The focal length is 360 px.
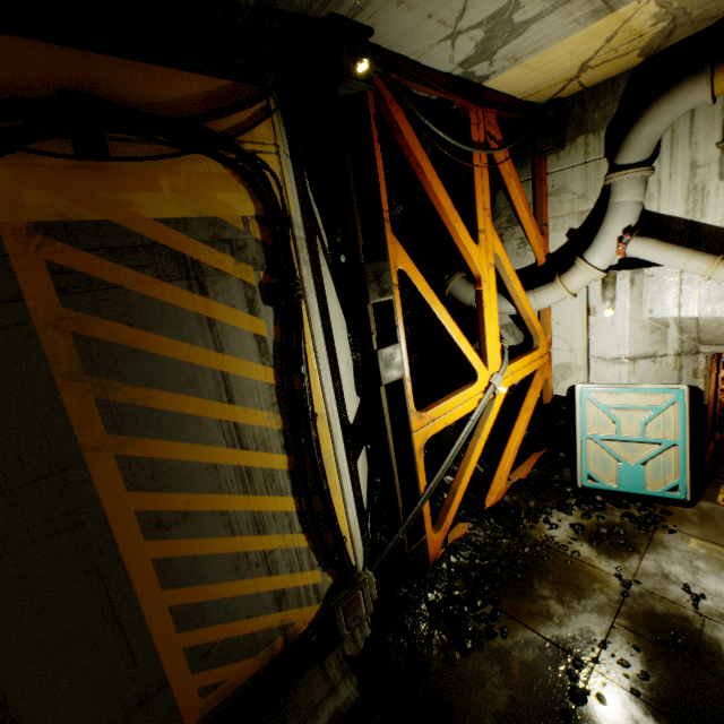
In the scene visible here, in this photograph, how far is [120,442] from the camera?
9.16ft

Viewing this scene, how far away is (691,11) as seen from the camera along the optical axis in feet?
14.6

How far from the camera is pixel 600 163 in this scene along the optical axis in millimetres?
6406

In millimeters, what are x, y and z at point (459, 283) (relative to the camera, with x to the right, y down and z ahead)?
(2152, -1729, 7961)

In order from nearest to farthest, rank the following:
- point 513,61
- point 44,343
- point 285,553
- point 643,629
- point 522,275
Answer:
point 44,343 < point 285,553 < point 643,629 < point 513,61 < point 522,275

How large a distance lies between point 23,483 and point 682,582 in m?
7.43

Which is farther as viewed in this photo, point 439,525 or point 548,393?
point 548,393

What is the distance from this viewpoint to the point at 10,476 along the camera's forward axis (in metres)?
2.40

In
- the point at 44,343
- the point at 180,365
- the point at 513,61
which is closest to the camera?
the point at 44,343

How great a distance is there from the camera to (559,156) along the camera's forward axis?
6.83m

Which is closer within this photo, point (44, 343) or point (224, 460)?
point (44, 343)

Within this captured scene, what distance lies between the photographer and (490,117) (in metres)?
5.69

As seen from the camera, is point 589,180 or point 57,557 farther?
point 589,180

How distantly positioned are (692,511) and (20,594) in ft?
28.6

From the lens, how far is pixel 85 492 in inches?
105

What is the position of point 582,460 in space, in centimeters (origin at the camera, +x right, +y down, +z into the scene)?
(412, 186, 679)

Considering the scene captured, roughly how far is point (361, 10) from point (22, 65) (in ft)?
9.54

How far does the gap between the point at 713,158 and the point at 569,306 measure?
115 inches

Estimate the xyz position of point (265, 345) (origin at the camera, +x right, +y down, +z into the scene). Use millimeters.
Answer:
(-937, -159, 3506)

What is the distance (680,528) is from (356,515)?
207 inches

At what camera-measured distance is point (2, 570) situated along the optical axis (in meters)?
2.42

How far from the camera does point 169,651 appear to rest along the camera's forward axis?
3.15 meters

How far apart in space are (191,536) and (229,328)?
1872mm
